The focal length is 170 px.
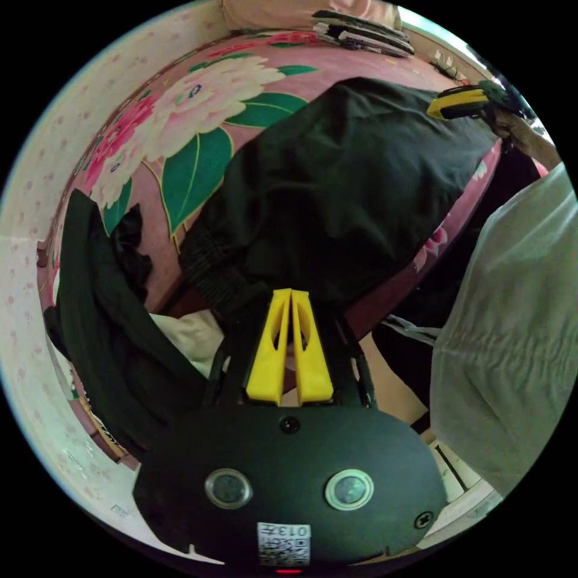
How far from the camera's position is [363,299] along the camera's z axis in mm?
219

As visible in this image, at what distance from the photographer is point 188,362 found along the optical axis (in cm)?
19.8

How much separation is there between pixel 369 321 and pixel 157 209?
0.415m

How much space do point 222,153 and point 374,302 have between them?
0.346 meters

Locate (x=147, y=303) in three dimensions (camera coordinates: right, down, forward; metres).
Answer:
(-0.262, 0.018, 0.239)

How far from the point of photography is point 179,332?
0.206 meters

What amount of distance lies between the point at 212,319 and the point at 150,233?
0.696ft

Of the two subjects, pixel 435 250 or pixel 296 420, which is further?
pixel 435 250

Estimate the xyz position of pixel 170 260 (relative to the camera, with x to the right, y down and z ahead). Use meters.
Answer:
(-0.197, -0.054, 0.229)

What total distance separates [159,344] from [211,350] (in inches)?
3.03

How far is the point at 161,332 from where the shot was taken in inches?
7.64

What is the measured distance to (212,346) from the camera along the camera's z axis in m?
0.213

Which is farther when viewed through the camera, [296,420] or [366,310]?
[366,310]

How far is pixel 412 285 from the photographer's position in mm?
215

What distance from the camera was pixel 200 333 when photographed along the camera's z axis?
21.0cm

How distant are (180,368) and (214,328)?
77 mm

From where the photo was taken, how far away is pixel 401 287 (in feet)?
0.707

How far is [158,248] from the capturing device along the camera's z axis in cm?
23.2

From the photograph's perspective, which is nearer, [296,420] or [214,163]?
[296,420]

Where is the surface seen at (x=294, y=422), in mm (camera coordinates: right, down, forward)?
(1, 43, 47)

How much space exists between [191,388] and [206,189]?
1.006 feet
